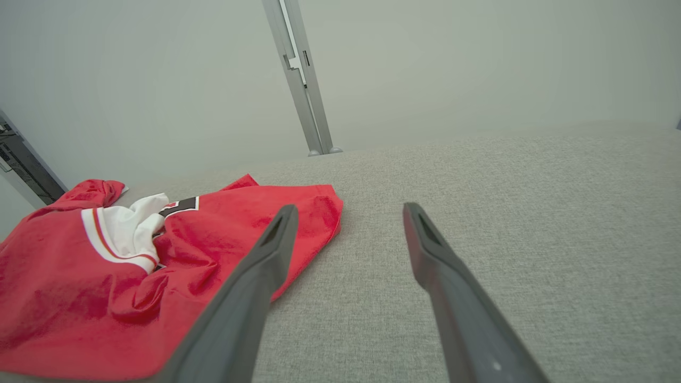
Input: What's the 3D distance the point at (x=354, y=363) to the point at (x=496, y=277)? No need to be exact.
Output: 12 centimeters
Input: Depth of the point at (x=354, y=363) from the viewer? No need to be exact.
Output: 16 centimeters
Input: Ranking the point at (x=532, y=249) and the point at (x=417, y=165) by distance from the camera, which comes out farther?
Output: The point at (x=417, y=165)
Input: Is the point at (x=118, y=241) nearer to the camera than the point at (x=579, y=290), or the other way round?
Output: The point at (x=579, y=290)
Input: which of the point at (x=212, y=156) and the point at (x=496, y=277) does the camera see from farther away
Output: The point at (x=212, y=156)
